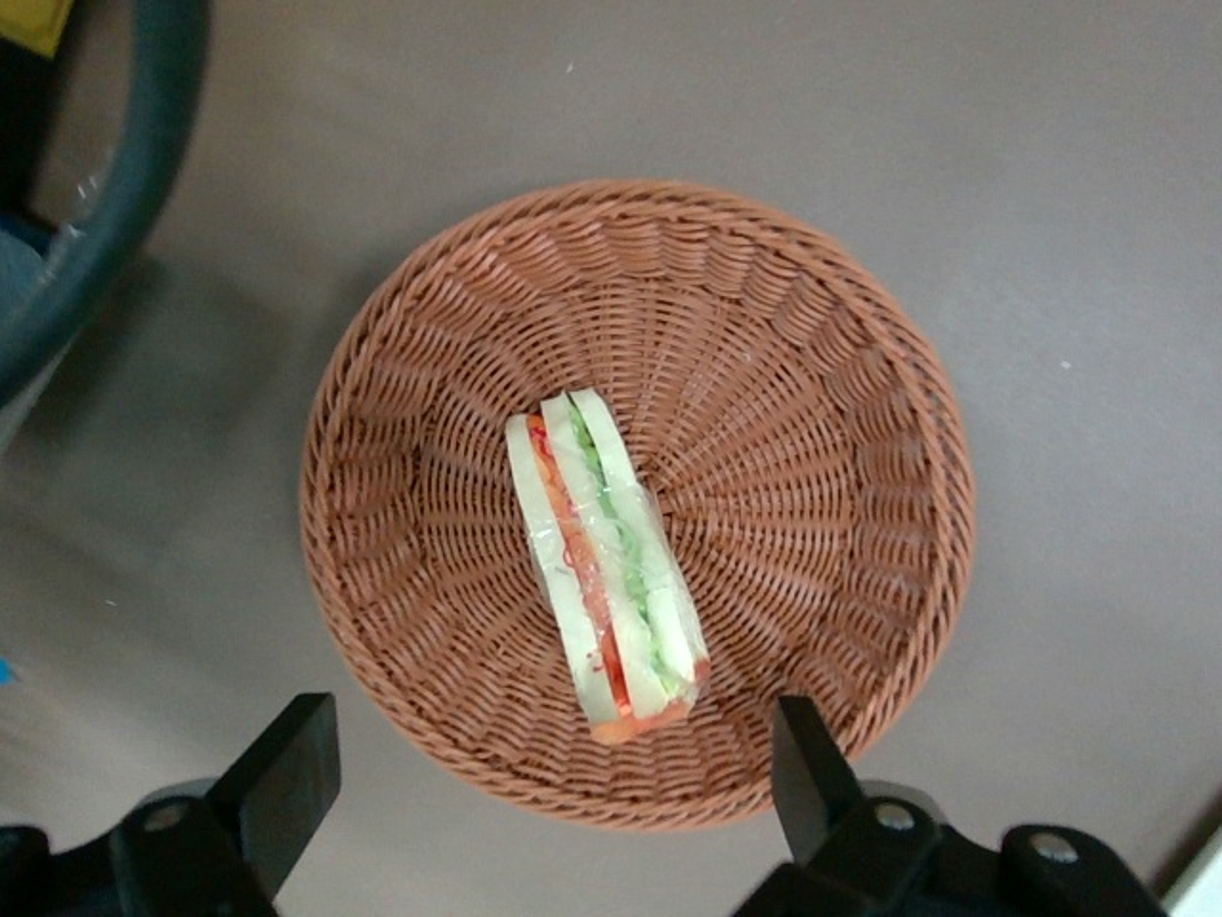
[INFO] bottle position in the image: Not in this picture
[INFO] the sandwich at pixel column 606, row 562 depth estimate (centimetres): 28.2
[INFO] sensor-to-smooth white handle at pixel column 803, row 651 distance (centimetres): No smooth white handle in this image
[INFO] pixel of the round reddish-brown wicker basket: column 821, row 383
